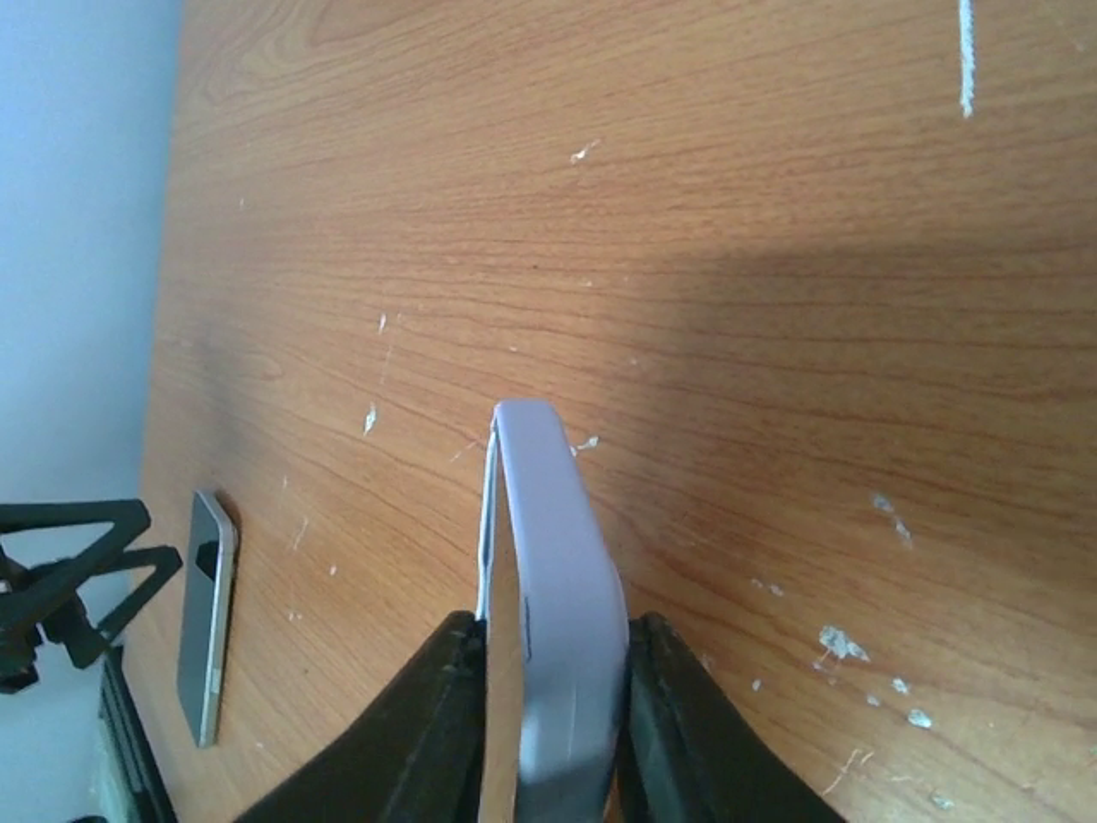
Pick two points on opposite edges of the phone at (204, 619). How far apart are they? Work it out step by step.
True size ≈ 14.7 cm
Edges: (193, 734), (217, 500)
Size in the image = √((217 − 193)² + (734 − 500)²) = 235 px
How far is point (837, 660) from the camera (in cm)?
12.2
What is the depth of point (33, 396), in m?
0.60
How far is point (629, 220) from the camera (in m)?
0.17
